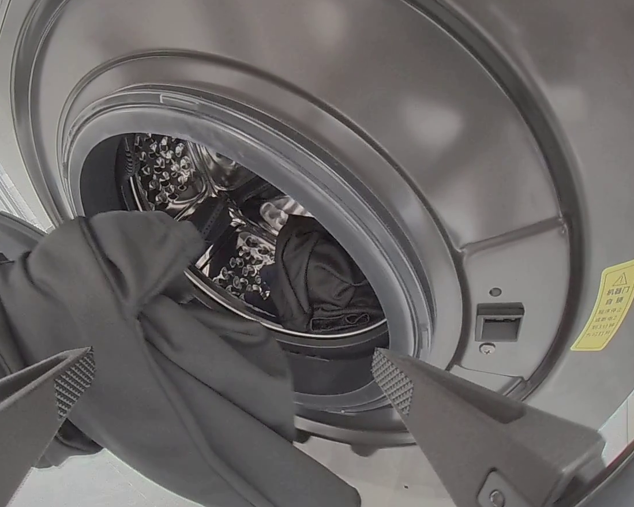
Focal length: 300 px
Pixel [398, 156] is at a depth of 0.10 m.
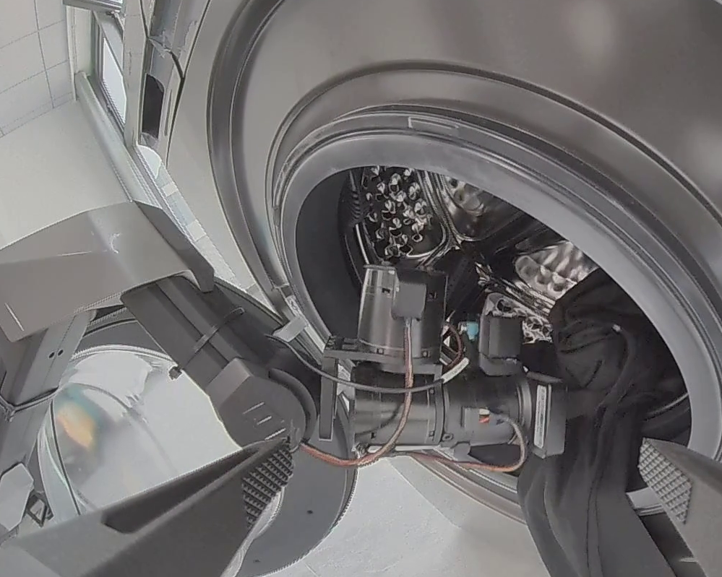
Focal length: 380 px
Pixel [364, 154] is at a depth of 0.16 m.
